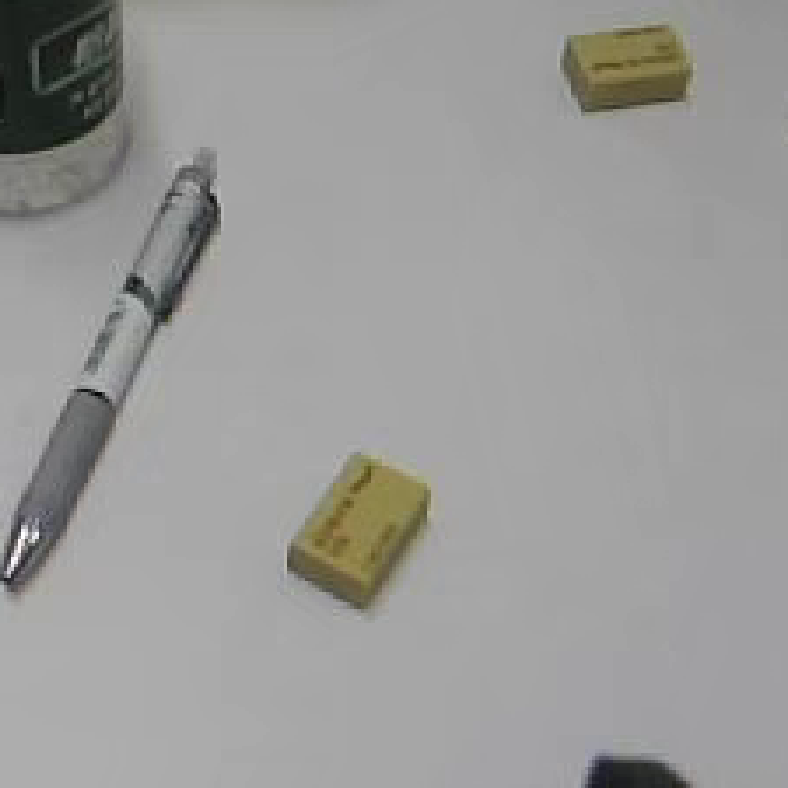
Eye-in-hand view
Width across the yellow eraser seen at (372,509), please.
0.9 inches.
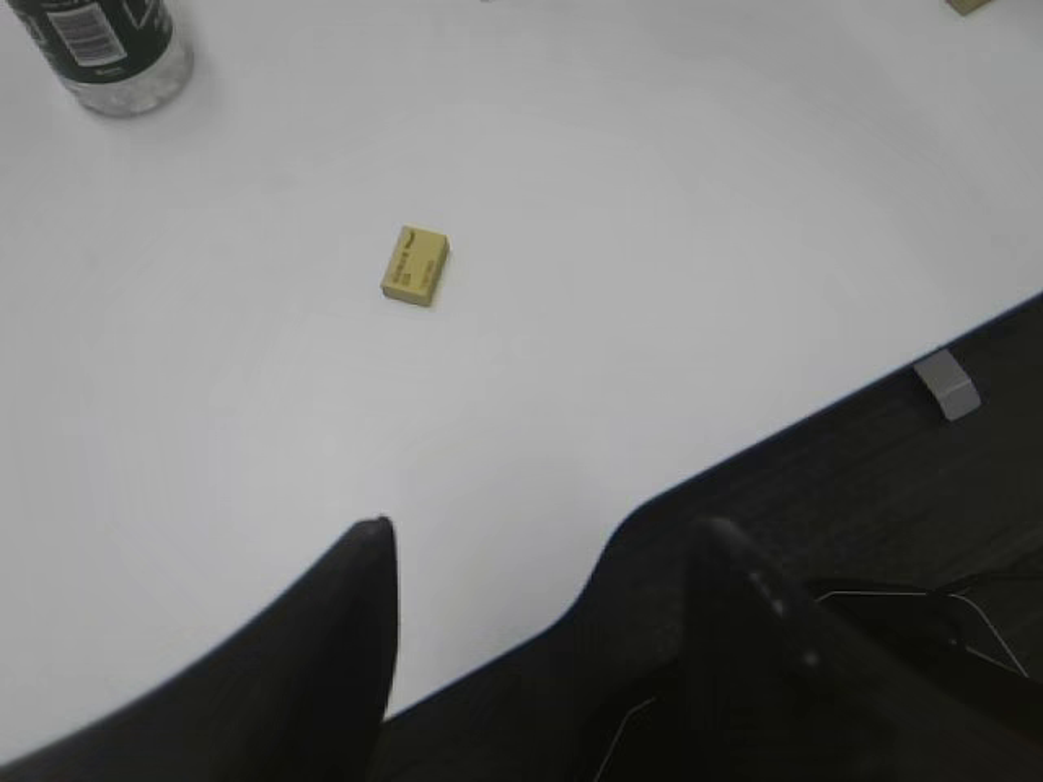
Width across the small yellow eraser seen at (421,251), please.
0.9 inches.
